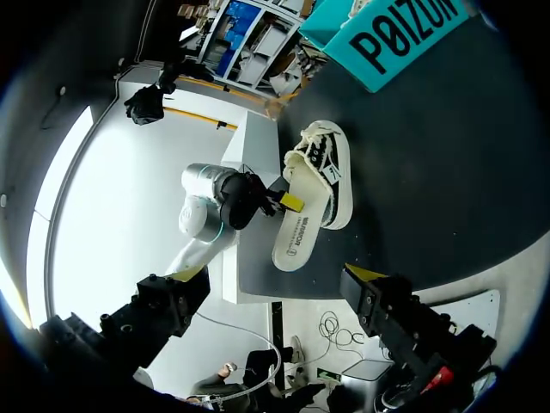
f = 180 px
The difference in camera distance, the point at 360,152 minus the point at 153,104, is -76.3 cm.
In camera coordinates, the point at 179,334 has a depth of 6.6 cm.
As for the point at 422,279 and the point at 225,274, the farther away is the point at 225,274.
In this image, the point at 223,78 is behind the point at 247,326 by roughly 44.7 cm.
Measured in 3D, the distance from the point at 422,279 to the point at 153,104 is 181.1 cm.
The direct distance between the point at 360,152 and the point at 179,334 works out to 38.0 cm.
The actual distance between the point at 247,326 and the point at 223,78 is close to 297.4 cm.
